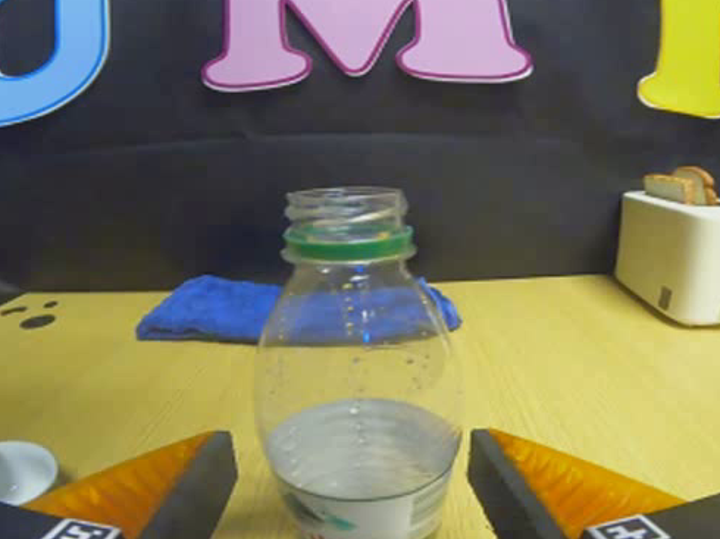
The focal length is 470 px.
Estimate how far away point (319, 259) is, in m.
0.128
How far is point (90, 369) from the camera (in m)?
0.462
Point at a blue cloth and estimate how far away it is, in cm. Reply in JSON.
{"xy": [213, 309], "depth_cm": 55.0}
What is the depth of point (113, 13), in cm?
44.3
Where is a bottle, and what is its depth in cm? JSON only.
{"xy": [357, 375], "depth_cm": 12.9}
